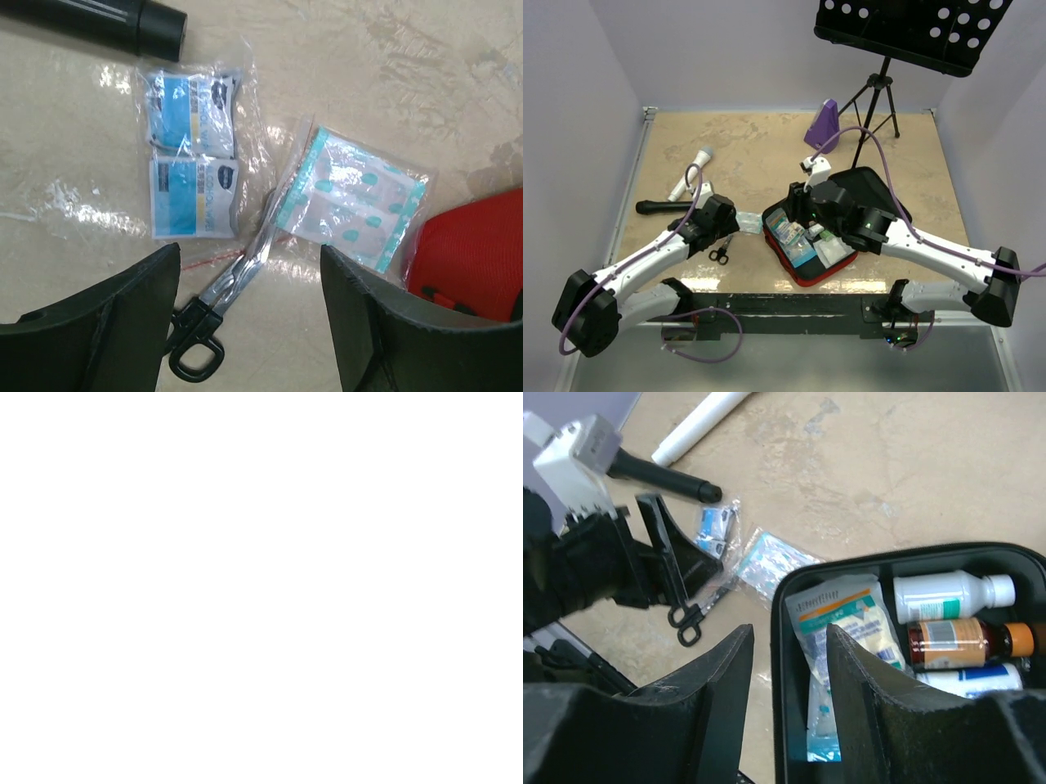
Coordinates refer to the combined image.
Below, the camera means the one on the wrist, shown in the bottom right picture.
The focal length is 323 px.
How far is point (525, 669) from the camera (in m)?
0.344
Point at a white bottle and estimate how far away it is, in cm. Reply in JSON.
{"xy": [949, 596], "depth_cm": 28.4}
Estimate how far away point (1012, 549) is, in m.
0.247
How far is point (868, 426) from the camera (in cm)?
40.3
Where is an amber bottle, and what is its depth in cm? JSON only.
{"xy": [965, 641], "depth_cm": 27.2}
